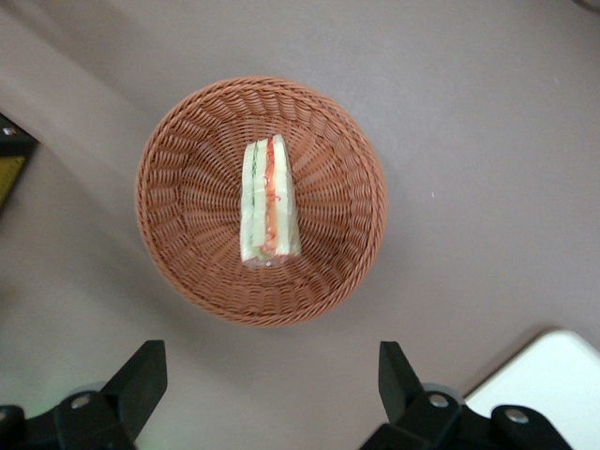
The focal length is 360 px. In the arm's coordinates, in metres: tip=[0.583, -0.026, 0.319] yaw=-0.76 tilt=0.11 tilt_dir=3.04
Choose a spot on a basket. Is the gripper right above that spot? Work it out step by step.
Basket: at (187, 187)
Going straight down, the gripper lands at: (311, 216)
Offset right in the picture ≈ -0.158 m
Offset up in the picture ≈ 0.035 m
Picture right, in the arm's axes = (cos(yaw), sin(yaw)) = (cos(-0.76), sin(-0.76)) = (0.725, -0.689)
Picture up, in the arm's axes = (-sin(yaw), cos(yaw)) = (0.689, 0.725)
Move = offset right × picture right + offset up × picture up = -0.158 × (0.725, -0.689) + 0.035 × (0.689, 0.725) = (-0.090, 0.134) m
Goal = tip + move = (0.583, -0.026) + (-0.090, 0.134) = (0.493, 0.108) m
Distance to move = √((-0.090)² + 0.134²) = 0.161 m
Lined up (within 0.02 m)? 0.161 ≥ 0.02, so no
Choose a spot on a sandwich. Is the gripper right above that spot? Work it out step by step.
Sandwich: at (270, 202)
Going straight down, the gripper lands at: (311, 216)
Offset right in the picture ≈ -0.037 m
Offset up in the picture ≈ 0.030 m
Picture right, in the arm's axes = (cos(yaw), sin(yaw)) = (cos(-0.76), sin(-0.76)) = (0.725, -0.689)
Picture up, in the arm's axes = (-sin(yaw), cos(yaw)) = (0.689, 0.725)
Move = offset right × picture right + offset up × picture up = -0.037 × (0.725, -0.689) + 0.030 × (0.689, 0.725) = (-0.006, 0.047) m
Goal = tip + move = (0.583, -0.026) + (-0.006, 0.047) = (0.577, 0.021) m
Distance to move = √((-0.006)² + 0.047²) = 0.047 m
Lined up (within 0.02 m)? 0.047 ≥ 0.02, so no
